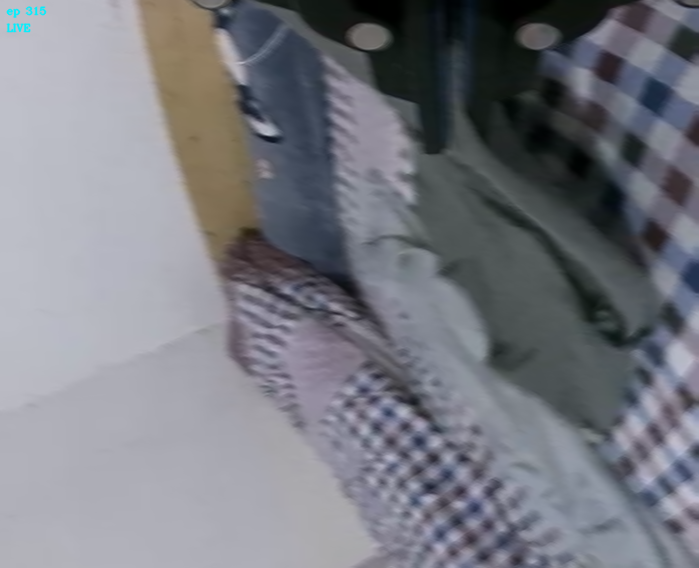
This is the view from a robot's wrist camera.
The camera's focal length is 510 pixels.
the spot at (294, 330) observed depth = 141cm.
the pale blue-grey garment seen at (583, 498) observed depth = 59cm.
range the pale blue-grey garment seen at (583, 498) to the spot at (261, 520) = 121cm.
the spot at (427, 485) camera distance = 105cm.
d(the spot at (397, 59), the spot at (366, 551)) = 158cm.
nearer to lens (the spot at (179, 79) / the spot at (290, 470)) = The spot at (179, 79).
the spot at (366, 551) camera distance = 141cm.
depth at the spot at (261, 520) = 152cm.
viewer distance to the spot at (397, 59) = 9cm.
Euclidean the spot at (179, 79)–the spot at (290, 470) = 124cm.
